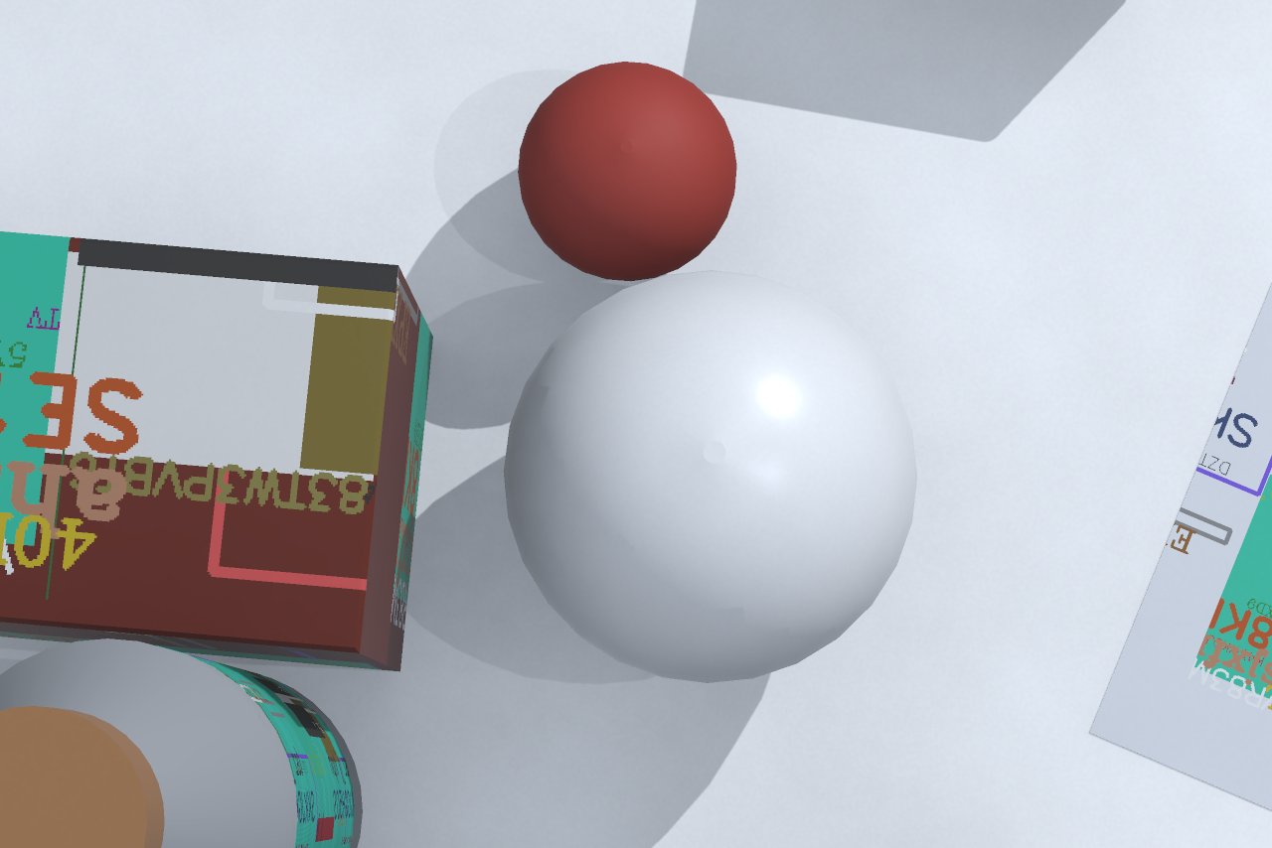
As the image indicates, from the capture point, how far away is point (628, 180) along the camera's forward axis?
1.597 feet

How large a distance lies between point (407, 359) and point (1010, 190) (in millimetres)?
124

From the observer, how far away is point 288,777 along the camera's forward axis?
1.356 feet

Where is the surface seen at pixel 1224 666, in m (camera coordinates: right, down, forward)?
(0.109, 0.045, 0.514)

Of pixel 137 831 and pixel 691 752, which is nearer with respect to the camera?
pixel 137 831

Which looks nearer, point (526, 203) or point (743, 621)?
point (743, 621)

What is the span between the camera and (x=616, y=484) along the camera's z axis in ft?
1.481

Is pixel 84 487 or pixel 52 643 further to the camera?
pixel 52 643

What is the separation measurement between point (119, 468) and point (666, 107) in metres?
0.117

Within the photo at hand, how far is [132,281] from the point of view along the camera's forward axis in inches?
17.69

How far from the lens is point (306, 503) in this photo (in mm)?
445

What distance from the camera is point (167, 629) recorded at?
0.442 metres

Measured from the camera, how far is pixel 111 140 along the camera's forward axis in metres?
0.528

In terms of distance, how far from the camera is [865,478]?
1.502 ft

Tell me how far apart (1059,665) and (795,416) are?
0.094 meters

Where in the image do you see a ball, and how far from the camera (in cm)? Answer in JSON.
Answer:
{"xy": [627, 171], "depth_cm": 48.7}

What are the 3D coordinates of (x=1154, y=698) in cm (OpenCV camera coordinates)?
(9.6, 5.1, 51.3)

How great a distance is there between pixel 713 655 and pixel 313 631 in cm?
6.8
